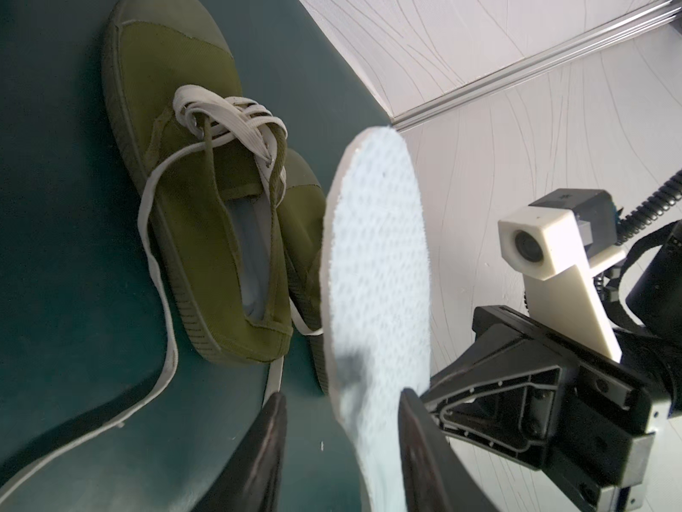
point [455, 200] distance from viewpoint = 69.5 centimetres
deeper object, point [412, 117] vs point [215, 237] = point [412, 117]
dist point [215, 237] to point [412, 117] = 69.4 centimetres
